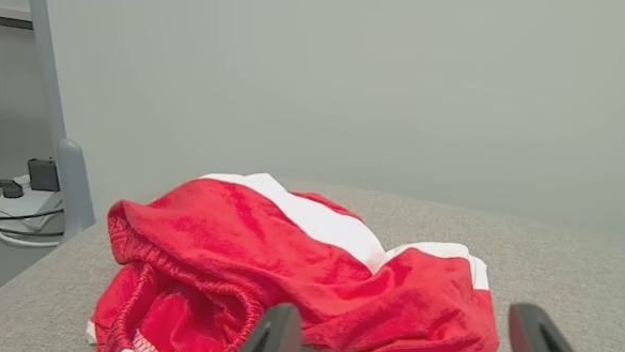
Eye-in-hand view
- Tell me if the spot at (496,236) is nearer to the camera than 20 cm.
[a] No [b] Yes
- a
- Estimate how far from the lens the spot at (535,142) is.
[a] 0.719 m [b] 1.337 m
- a
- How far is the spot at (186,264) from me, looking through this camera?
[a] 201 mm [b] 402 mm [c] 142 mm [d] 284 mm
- d
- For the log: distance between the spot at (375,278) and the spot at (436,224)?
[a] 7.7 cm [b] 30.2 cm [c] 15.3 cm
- c
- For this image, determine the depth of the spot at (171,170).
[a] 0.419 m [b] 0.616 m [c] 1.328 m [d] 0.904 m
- d
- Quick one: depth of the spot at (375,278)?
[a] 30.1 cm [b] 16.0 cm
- a
